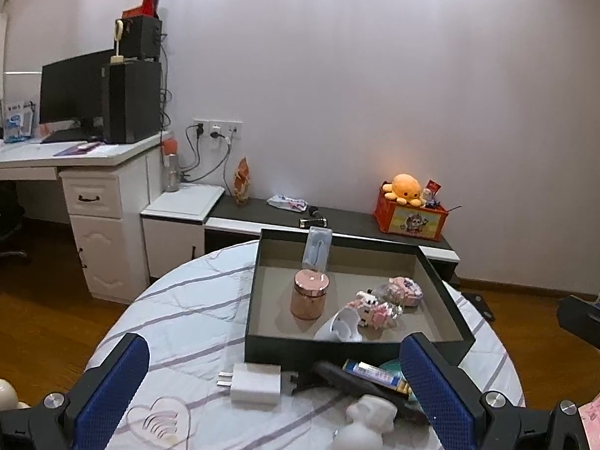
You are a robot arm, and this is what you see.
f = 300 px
<question>Would rotating the camera to the left push the black box at pixel (140, 42) further from the centre of view?</question>
<answer>no</answer>
<question>If the image were displayed upside down on a monitor, which of the rose-gold jar or the white charger would a viewer see further down the screen?</question>
<answer>the rose-gold jar</answer>
<question>If a gripper can open just wide enough to grasp the white charger, can it open wide enough to grasp the black box at pixel (140, 42)?</question>
<answer>no</answer>
<question>Tearing strips off a print of this image starting at its top, which of the white charger or the rose-gold jar is torn away first?</question>
<answer>the rose-gold jar</answer>
